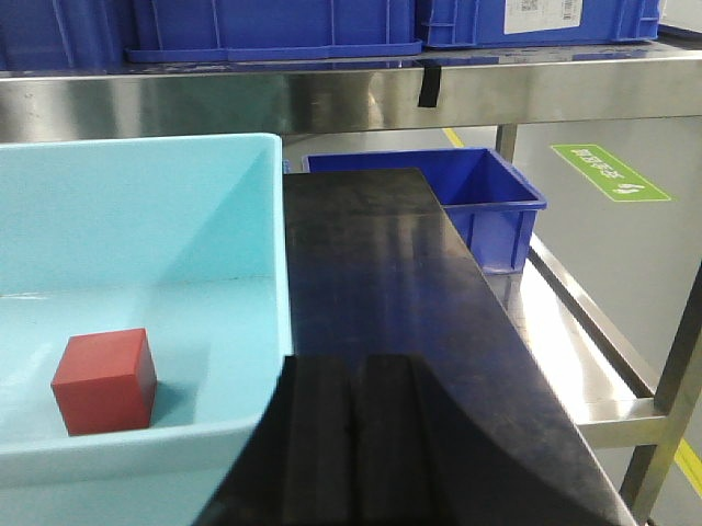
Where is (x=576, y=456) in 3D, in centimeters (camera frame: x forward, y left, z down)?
(24.9, -10.3, 9.7)

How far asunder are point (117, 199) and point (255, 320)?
112mm

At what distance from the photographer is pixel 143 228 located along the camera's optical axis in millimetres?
345

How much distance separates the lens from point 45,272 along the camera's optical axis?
351 millimetres

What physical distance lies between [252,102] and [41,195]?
0.225m

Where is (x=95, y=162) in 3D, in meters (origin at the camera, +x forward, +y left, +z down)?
(0.324, 0.150, -0.049)

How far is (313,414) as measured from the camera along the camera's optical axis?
0.090 meters

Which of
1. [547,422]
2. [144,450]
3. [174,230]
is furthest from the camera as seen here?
[174,230]

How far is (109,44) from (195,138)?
1.104ft

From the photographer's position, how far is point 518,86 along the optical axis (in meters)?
0.524

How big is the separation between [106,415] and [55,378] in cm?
2.9

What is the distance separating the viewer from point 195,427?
152 mm

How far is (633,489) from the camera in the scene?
34.60 inches

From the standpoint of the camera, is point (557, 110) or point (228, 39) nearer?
point (557, 110)

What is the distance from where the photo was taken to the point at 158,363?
0.986ft

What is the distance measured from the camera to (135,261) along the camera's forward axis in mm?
355

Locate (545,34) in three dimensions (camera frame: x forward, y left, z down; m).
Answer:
(0.723, -0.259, -0.278)

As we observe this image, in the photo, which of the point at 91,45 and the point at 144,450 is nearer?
the point at 144,450

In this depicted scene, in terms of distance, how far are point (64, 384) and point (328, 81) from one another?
352 mm

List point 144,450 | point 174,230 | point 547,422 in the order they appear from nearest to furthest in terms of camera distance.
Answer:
1. point 144,450
2. point 547,422
3. point 174,230

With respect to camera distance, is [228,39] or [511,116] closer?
[511,116]

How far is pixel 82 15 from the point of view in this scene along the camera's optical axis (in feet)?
1.780
